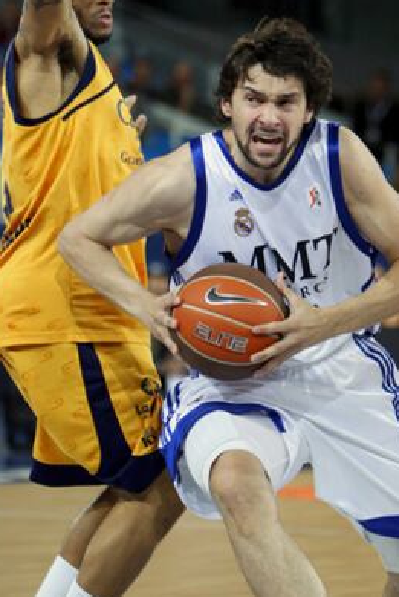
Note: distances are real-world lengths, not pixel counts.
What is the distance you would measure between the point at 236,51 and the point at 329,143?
358 millimetres

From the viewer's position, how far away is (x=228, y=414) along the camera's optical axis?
5.20m

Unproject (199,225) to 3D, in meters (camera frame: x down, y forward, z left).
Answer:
(-0.20, 5.31, 0.00)

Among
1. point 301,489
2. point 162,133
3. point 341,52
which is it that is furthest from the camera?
point 341,52

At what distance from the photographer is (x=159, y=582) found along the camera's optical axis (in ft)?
28.2

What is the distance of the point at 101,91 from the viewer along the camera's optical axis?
5742 mm

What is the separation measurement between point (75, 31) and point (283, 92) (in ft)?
2.42

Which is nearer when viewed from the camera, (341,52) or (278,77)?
(278,77)

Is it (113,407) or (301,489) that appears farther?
(301,489)

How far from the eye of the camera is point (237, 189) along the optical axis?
17.3ft

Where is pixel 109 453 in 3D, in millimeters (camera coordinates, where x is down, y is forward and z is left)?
(442, 5612, 257)

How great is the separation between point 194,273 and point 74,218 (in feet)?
1.61

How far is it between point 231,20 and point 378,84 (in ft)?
17.9

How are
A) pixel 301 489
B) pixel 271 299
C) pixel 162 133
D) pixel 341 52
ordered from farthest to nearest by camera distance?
pixel 341 52
pixel 162 133
pixel 301 489
pixel 271 299

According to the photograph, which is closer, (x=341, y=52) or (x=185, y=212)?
(x=185, y=212)

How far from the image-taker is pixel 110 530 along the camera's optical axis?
5.54 meters

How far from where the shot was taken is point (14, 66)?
5659 mm

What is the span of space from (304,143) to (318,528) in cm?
587

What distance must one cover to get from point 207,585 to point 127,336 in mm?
3005

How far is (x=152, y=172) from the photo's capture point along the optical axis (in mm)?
5287

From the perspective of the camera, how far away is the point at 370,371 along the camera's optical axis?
17.6 feet

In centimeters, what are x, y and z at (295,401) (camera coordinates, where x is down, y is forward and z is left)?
(28, 527, -26)

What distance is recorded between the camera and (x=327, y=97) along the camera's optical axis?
17.7ft
